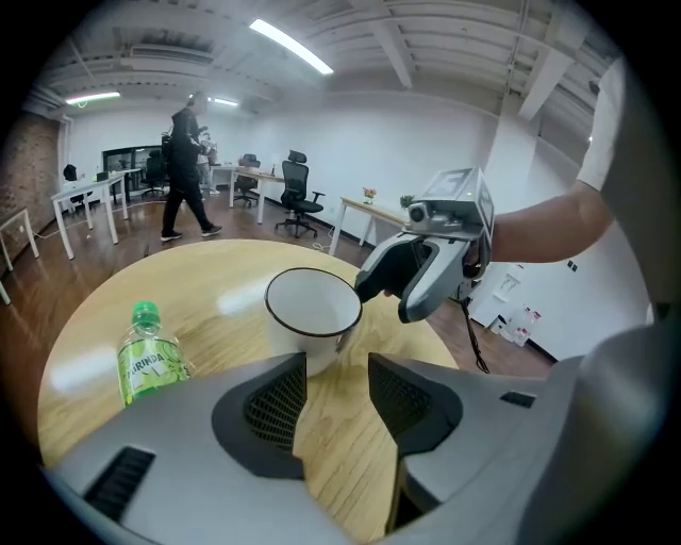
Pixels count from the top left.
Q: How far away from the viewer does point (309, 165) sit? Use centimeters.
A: 277.9 cm
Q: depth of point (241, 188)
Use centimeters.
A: 296.0 cm
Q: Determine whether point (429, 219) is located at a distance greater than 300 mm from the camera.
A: no
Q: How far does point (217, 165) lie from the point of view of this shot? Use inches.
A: 126.0 in
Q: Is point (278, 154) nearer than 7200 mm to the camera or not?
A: yes
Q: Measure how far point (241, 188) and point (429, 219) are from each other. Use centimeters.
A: 396.5 cm
